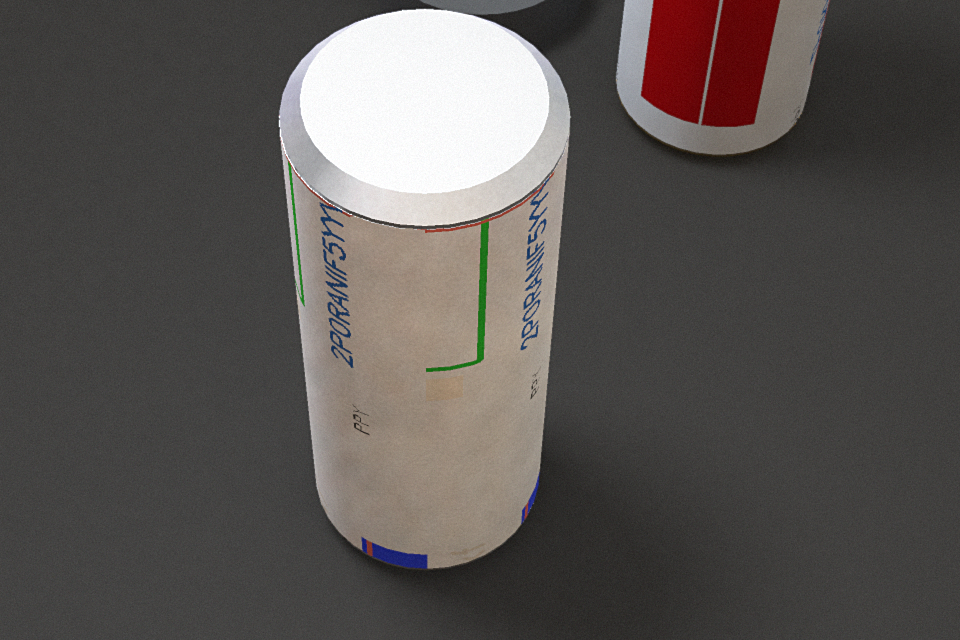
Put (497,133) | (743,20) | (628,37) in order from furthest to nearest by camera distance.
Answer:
(628,37)
(743,20)
(497,133)

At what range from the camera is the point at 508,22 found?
50.7 centimetres

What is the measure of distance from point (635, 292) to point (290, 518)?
4.29 inches

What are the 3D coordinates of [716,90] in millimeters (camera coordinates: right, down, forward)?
(61, -60, 474)

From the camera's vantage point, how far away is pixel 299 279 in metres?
0.36

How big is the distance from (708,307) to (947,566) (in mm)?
90

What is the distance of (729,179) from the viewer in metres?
0.49

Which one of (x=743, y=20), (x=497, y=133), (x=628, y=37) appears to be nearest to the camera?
(x=497, y=133)

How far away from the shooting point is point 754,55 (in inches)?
18.24

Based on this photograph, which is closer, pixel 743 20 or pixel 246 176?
pixel 743 20

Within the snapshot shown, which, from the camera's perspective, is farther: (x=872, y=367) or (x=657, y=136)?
(x=657, y=136)

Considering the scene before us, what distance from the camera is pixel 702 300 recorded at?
471 mm

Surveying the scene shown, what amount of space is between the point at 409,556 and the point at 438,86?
0.418ft

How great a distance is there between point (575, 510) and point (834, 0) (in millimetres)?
192

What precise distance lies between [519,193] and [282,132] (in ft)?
0.15

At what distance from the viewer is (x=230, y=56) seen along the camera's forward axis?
1.700 feet

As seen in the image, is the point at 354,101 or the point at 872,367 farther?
the point at 872,367

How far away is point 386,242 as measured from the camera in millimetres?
322

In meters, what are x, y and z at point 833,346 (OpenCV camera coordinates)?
(0.090, 0.007, 0.463)

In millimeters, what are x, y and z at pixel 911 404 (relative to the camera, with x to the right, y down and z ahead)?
(107, 21, 453)

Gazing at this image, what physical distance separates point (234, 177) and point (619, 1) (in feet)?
0.42

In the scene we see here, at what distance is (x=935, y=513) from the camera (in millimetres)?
435

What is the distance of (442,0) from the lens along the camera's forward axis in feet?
1.66
